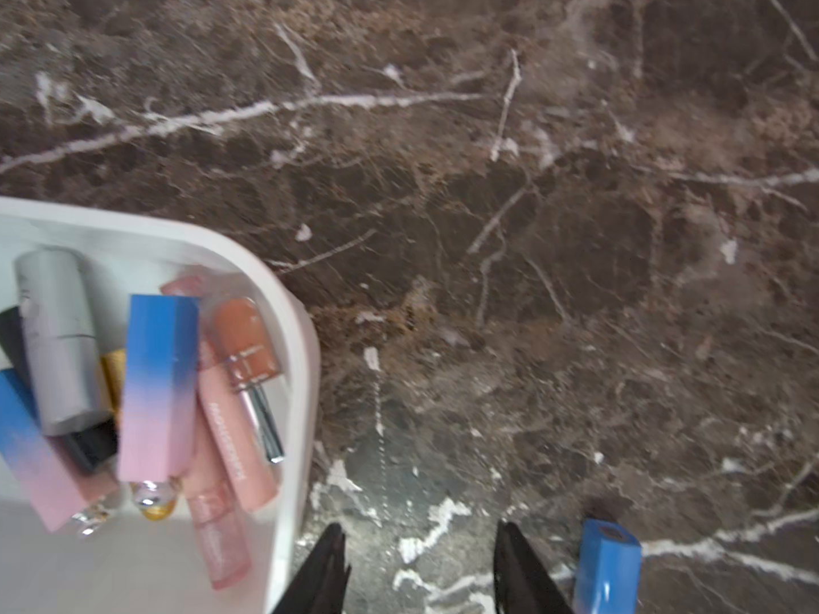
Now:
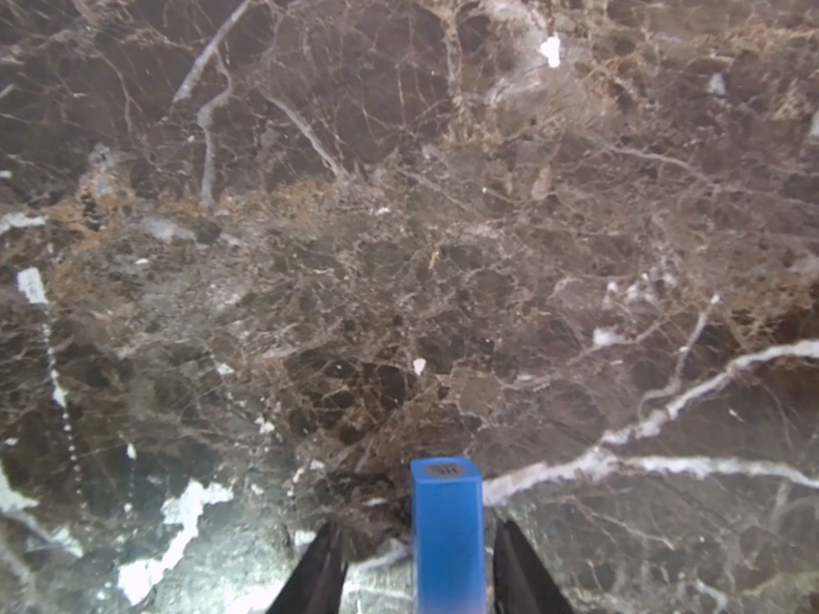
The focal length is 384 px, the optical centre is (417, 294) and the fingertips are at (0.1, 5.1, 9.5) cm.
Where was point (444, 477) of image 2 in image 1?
[614, 539]
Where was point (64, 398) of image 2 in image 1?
[381, 431]
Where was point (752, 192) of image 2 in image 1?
out of view
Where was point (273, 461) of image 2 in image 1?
[497, 497]
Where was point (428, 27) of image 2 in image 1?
[641, 222]
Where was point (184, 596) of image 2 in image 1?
[435, 566]
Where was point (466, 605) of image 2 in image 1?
out of view
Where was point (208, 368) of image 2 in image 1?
[466, 430]
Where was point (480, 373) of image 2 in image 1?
[638, 471]
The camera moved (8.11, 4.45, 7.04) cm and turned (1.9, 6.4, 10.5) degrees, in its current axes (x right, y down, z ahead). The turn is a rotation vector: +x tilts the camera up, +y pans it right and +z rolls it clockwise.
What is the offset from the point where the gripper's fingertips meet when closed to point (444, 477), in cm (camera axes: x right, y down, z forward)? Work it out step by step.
Same point in image 1: (614, 539)
Lens distortion: small
With the camera's turn undone = (614, 539) rotated by (-1.9, -6.4, -10.5) degrees = (606, 508)
Shift in x = 606 - 444 = 162 px
Pixels from centre = 606 - 417 = 189 px
Depth = (focal length · move right - pixels from centre · move ahead) / shift = (384 · 8.11 - 189 · 7.04) / 162 = (3114.24 - 1330.56) / 162 = 1783.68 / 162 = 11.0 cm
Right of the camera ≈ 0.8 cm
Down from the camera ≈ 4.9 cm
Offset = (right, down, depth) - fingertips = (0.8, 4.9, 11.0) - (0.1, 5.1, 9.5) = (0.7, -0.2, 1.5) cm
Between the fingers? maybe
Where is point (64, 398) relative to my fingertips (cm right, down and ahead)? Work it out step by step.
Same point in image 1: (381, 431)
Lens distortion: small
With the camera's turn undone = (381, 431) rotated by (-1.9, -6.4, -10.5) degrees = (364, 456)
Shift in x = 364 - 64 = 300 px
Pixels from centre = 364 - 417 = -53 px
Depth = (focal length · move right - pixels from centre · move ahead) / shift = (384 · 8.11 - (-53) · 7.04) / 300 = (3114.24 - (-373.12)) / 300 = 3487.36 / 300 = 11.6 cm
Right of the camera ≈ -10.7 cm
Down from the camera ≈ 2.9 cm
Offset = (right, down, depth) - fingertips = (-10.7, 2.9, 11.6) - (0.1, 5.1, 9.5) = (-10.8, -2.2, 2.1) cm
Between the fingers? no
